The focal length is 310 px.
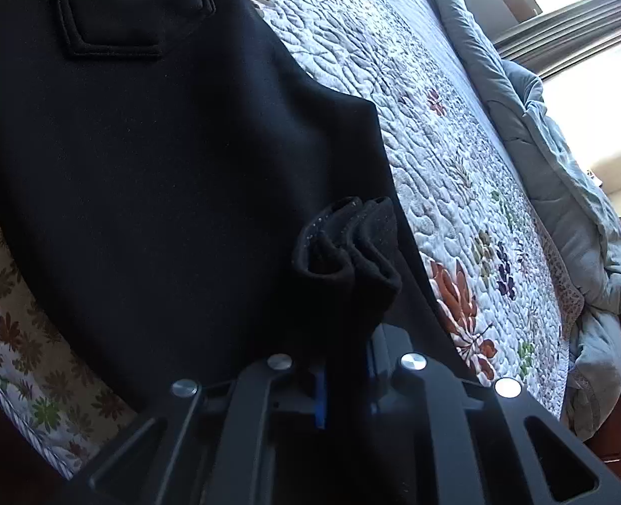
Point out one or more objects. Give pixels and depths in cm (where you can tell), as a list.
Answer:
- back pocket [127, 11]
- rumpled grey-blue duvet [568, 201]: 59.1 cm

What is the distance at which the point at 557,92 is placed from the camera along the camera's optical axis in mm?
1195

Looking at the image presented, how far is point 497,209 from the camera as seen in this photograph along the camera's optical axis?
0.428 meters

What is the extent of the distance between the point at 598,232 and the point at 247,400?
91.4 cm

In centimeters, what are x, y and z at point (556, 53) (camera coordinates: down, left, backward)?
(-110.1, -135.1, -102.0)

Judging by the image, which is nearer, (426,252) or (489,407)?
(489,407)

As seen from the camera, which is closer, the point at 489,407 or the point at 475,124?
the point at 489,407

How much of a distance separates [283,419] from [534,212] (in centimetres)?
77.4

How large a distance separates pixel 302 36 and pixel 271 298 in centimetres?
22.9

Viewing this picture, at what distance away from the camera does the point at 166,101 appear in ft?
0.405

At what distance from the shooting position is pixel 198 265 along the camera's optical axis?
128mm

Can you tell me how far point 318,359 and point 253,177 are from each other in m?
0.095

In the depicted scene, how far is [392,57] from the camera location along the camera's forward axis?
34.2 cm

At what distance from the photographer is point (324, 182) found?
171mm

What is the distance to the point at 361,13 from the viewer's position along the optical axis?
34.0 cm

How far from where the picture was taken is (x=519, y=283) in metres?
0.394

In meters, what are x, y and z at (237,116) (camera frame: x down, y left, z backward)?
(-0.068, 0.039, -0.143)

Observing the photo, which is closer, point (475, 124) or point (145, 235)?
point (145, 235)
